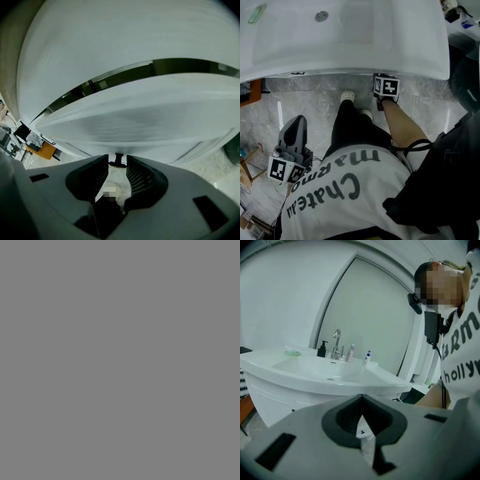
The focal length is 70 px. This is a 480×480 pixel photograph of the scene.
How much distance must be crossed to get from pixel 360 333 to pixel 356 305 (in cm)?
38.2

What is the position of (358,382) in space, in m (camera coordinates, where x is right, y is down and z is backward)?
(-0.015, 0.190, -0.588)

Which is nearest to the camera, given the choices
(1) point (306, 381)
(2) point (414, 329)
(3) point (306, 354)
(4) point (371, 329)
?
(1) point (306, 381)

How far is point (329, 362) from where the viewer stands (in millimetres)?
569

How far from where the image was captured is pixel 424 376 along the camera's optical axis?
1.55 metres

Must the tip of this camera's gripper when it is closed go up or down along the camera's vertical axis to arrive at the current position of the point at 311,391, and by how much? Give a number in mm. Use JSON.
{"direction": "down", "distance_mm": 49}

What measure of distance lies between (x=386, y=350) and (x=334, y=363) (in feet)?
2.82

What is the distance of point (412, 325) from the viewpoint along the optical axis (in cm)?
119.3

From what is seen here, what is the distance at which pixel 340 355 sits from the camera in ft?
1.97

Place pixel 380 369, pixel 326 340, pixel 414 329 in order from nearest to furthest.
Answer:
pixel 380 369, pixel 326 340, pixel 414 329

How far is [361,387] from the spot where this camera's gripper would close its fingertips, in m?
0.15

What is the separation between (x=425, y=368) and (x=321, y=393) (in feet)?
7.83

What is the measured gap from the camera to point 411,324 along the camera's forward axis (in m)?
1.18

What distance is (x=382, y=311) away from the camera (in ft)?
3.02

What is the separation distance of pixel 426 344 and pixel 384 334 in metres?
1.55

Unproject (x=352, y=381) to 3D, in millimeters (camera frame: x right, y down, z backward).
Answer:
(-61, 182, -576)

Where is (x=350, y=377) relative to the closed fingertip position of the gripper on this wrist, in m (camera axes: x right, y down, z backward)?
(-0.098, 0.104, -0.512)

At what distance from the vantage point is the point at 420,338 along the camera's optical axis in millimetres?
1106

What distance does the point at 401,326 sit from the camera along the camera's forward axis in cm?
111.2

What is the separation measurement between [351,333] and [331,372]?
0.55 meters

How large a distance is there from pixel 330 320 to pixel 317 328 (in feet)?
0.56

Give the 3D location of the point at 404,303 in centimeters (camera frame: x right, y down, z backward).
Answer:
(84.3, -109.3, -100.8)

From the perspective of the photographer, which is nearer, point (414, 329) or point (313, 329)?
point (313, 329)

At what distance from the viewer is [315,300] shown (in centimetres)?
49.4

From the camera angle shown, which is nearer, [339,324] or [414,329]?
[339,324]

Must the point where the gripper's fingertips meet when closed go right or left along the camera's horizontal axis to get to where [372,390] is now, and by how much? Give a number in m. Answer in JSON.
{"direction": "right", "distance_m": 0.041}

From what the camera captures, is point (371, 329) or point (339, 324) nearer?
point (339, 324)
